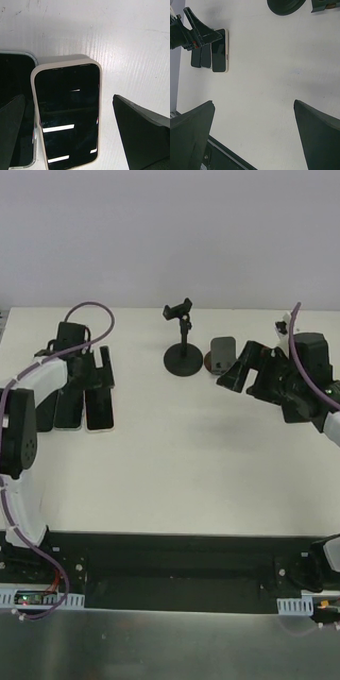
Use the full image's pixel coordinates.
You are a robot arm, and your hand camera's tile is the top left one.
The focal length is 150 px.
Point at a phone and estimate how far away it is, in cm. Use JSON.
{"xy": [66, 112], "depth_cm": 17.8}
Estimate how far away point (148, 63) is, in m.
0.188
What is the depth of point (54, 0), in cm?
14.7
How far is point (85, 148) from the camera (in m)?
0.200
